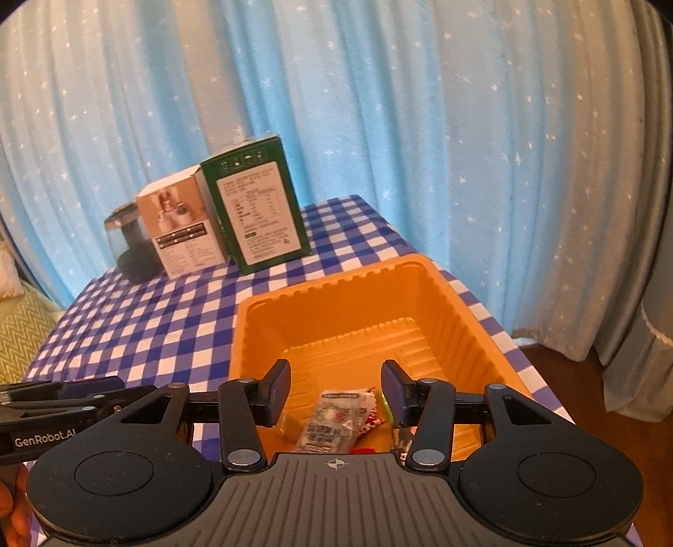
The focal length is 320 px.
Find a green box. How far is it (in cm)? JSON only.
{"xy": [248, 181], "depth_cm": 44.3}
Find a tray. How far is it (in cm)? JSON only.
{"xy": [335, 327], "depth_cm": 35.6}
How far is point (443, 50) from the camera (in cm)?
54.0
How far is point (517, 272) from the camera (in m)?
0.89
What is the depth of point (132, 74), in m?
0.57
